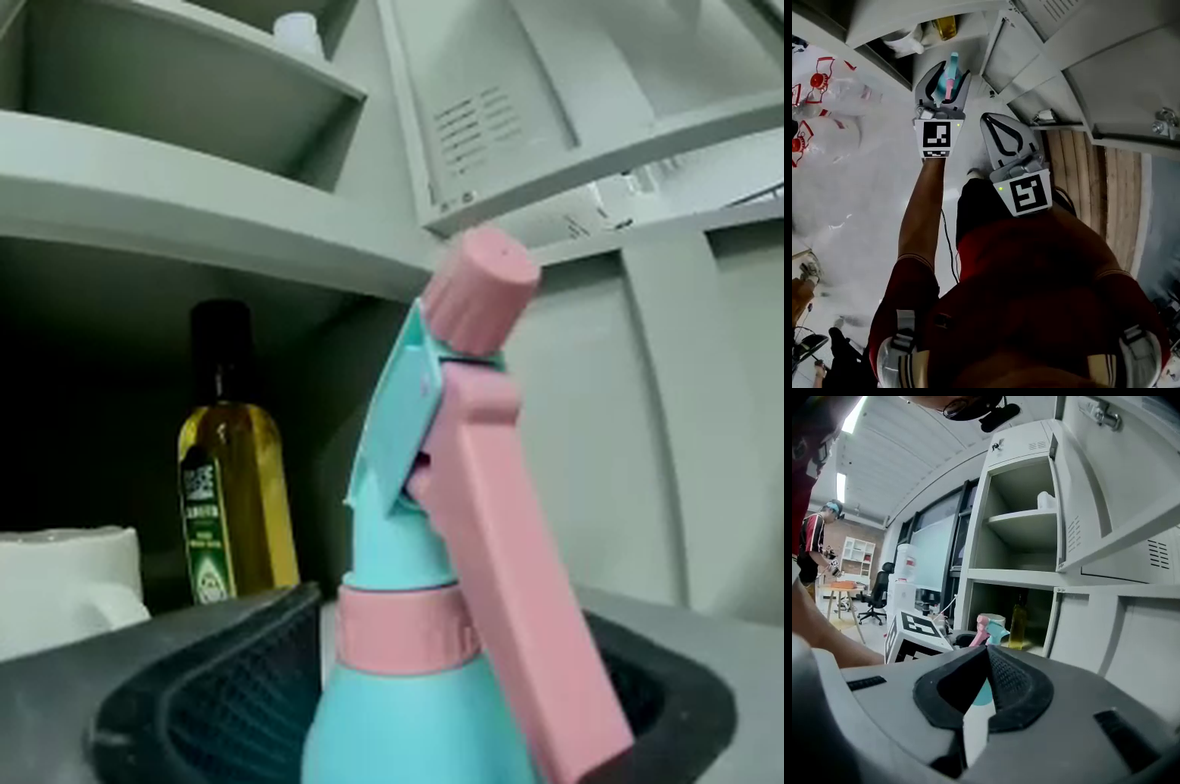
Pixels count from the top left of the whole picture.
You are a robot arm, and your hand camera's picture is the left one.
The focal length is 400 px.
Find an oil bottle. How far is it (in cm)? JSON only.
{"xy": [232, 487], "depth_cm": 18.4}
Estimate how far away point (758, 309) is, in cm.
16.3
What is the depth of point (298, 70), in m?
0.28
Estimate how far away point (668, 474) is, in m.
0.17
